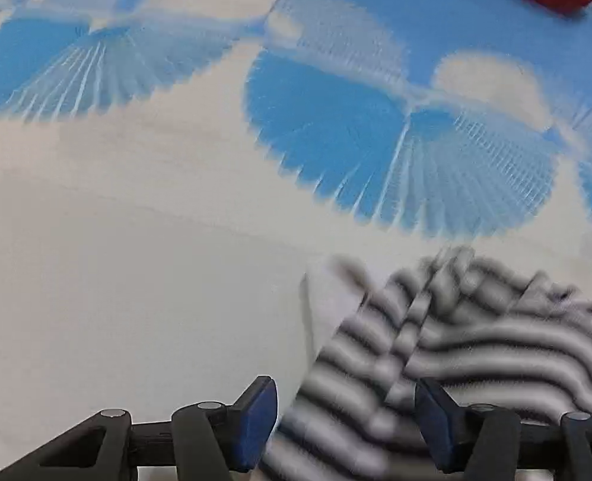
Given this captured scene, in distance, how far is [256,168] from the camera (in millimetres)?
270

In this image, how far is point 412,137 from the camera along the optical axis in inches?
12.30

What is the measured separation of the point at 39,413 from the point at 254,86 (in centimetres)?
25.9

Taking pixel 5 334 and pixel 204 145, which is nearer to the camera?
pixel 5 334

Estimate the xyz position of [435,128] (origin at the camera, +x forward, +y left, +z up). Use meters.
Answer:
(0.324, -0.106, 0.088)

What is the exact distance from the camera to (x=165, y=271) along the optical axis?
220mm

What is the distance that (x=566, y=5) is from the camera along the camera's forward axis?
562mm

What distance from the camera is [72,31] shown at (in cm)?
34.4

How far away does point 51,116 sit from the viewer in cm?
27.6

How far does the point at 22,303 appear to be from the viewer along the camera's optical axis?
0.20m

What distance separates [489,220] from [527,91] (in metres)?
0.22

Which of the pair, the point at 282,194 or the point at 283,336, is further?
the point at 282,194

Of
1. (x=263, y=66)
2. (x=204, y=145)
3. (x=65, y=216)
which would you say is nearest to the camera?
(x=65, y=216)

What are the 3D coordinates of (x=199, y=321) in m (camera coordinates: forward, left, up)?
(0.207, 0.047, -0.038)

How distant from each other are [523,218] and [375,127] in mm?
125

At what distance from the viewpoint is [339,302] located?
21.6 cm

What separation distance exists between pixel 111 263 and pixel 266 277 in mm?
83

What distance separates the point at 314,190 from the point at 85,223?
0.14m

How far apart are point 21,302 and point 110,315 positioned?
0.173ft

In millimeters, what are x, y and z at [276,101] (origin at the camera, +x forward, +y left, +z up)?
(312, 16, 102)

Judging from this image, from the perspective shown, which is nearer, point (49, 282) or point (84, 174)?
point (49, 282)

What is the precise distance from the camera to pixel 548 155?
33.7 cm

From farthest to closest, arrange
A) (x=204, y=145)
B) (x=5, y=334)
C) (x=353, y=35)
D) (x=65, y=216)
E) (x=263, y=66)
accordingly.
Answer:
1. (x=353, y=35)
2. (x=263, y=66)
3. (x=204, y=145)
4. (x=65, y=216)
5. (x=5, y=334)
